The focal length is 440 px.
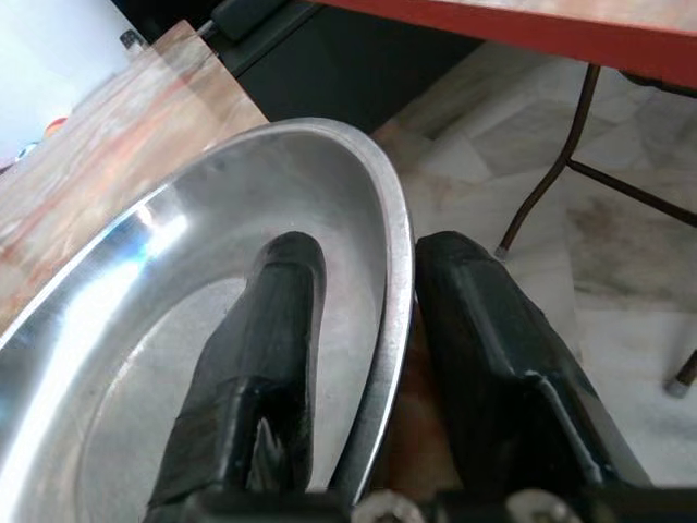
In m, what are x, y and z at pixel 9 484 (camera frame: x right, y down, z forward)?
(-0.123, 0.082, 0.158)

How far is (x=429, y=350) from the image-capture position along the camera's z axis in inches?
3.49

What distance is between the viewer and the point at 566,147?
0.885m

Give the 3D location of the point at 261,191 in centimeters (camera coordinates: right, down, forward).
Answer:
(-3.5, -2.7, 17.7)

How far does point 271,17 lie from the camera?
1.005m

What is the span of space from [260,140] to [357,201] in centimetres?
5.7

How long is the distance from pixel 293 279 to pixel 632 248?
93.4cm

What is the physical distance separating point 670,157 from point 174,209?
39.62 inches

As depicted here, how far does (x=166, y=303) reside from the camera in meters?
0.190

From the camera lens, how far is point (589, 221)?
0.904 m

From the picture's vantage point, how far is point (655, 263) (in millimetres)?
802

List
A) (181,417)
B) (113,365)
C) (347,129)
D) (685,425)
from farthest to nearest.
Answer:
1. (685,425)
2. (113,365)
3. (347,129)
4. (181,417)

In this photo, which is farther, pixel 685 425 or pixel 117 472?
pixel 685 425

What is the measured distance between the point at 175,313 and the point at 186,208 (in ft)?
0.152

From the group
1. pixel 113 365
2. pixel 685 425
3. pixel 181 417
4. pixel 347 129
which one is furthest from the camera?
pixel 685 425

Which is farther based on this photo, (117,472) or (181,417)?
(117,472)

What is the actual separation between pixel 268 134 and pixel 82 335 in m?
0.118

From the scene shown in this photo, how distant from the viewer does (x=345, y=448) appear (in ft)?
0.223

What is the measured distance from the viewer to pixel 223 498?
0.058 m

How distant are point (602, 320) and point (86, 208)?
0.838 metres

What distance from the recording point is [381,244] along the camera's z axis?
0.115 meters

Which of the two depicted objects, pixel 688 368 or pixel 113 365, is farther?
pixel 688 368

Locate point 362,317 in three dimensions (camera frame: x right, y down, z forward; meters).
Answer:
(0.004, 0.016, 0.120)
